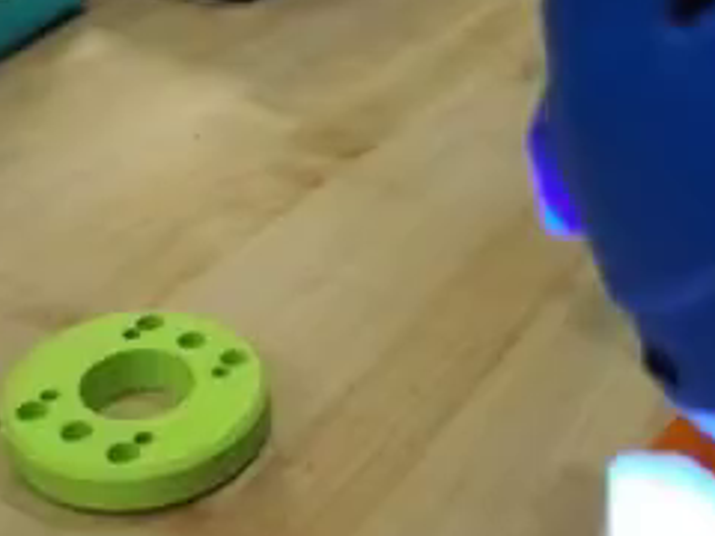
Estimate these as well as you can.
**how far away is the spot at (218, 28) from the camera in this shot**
70.3 cm

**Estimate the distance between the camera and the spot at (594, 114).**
12.1 cm

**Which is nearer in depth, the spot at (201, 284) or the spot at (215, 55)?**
the spot at (201, 284)

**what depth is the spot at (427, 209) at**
53.5 cm

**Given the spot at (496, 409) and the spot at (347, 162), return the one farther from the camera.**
the spot at (347, 162)

